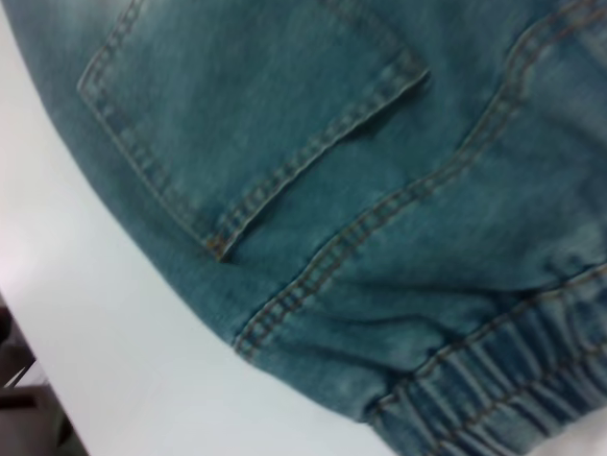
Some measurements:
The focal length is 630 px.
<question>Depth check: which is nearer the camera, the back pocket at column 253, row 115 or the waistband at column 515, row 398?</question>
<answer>The waistband is the nearer one.</answer>
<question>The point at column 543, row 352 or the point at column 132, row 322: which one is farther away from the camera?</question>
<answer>Looks like the point at column 132, row 322.</answer>
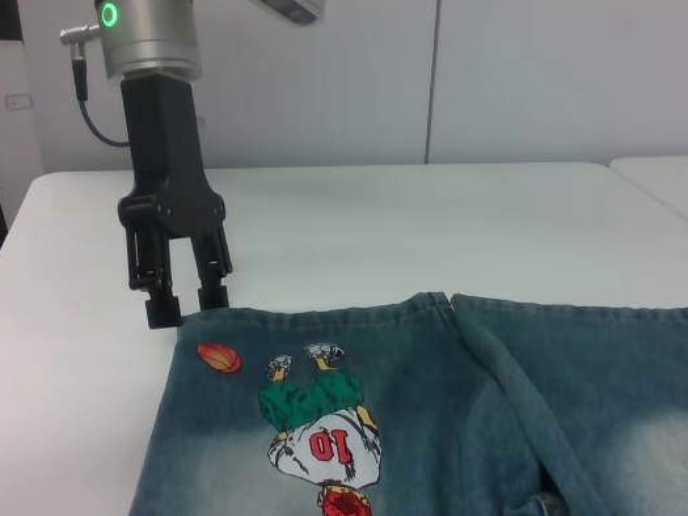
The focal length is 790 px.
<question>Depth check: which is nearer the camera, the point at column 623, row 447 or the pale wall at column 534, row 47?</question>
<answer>The point at column 623, row 447 is the nearer one.</answer>
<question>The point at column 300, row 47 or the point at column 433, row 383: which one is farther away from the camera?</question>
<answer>Looks like the point at column 300, row 47.</answer>
